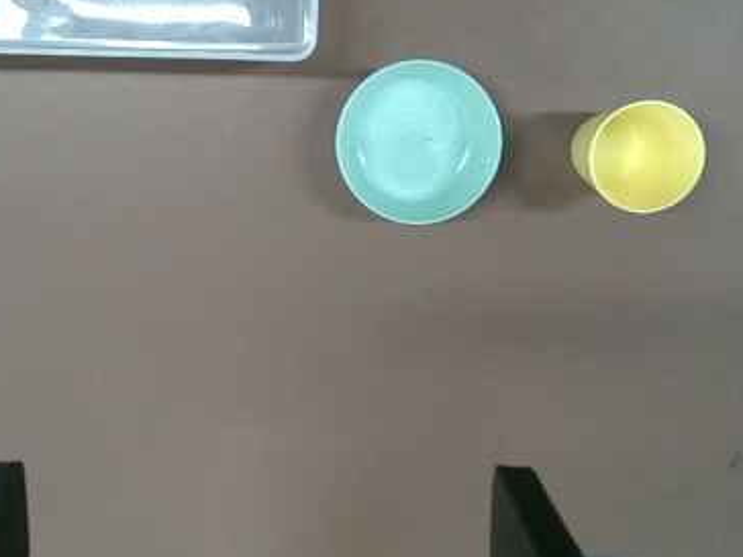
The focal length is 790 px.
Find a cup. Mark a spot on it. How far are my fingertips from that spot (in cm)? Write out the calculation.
Where the fingertips would meet: pixel (258, 513), depth ≈ 16.4 cm
Cup: pixel (639, 154), depth ≈ 57.9 cm
Ahead = object depth - fingertip depth = 57.9 - 16.4 = 41.5 cm
Right of the fingertips ≈ 25.4 cm
Down from the fingertips ≈ -10.7 cm
Straight-line distance = √(ahead² + right² + down²) = √(41.5² + 25.4² + (-10.7)²) = 49.8 cm
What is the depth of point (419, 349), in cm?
64.1
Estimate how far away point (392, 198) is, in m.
0.62
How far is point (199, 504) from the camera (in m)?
0.67
